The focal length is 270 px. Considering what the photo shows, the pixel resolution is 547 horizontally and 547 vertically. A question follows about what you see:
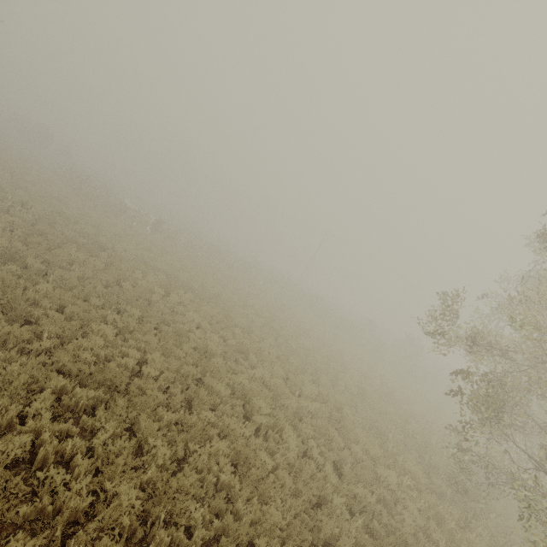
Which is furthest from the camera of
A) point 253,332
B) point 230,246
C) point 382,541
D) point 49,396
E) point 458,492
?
point 230,246

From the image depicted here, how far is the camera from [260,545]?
4.84m

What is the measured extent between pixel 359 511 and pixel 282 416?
9.59ft

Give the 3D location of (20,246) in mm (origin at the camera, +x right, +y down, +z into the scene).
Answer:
(-9213, -982, 9977)

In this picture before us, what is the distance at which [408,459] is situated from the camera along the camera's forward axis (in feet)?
34.5

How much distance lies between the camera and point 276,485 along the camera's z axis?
230 inches

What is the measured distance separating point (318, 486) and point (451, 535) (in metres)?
4.30

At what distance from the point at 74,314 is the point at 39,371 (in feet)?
8.90

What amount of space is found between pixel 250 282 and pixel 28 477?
23.7m

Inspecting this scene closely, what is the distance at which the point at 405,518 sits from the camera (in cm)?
713

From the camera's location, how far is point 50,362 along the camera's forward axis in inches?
243

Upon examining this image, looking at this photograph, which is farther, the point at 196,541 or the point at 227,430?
the point at 227,430

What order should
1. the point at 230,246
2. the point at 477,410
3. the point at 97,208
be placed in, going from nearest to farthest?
1. the point at 477,410
2. the point at 97,208
3. the point at 230,246

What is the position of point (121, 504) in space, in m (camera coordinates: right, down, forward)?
(-2.32, 3.54, 4.18)

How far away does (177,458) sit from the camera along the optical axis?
19.3 ft

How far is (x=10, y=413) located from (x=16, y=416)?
1.98 feet

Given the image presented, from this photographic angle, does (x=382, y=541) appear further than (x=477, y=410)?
No

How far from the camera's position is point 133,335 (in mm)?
8773

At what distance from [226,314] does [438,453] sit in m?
11.9

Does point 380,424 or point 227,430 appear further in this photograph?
point 380,424

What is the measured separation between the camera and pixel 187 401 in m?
7.70

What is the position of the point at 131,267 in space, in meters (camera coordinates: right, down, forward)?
(-7.55, -0.29, 14.52)

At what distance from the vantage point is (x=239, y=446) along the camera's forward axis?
20.3ft
